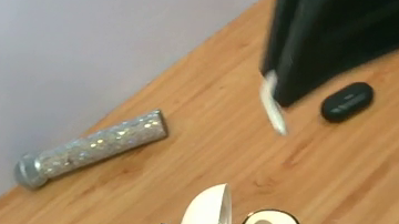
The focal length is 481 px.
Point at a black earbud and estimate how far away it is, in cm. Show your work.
Pixel: (347, 101)
Edges: (322, 117), (371, 88)
Apparent size = sqrt((371 - 322)^2 + (117 - 88)^2) = 57 px
True size: about 6.5 cm
Distance from the camera = focal length * true size / apparent size = 481 * 6.5 / 57 = 54.9 cm
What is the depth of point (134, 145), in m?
0.670
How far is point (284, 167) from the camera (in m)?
0.553
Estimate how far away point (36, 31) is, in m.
0.664
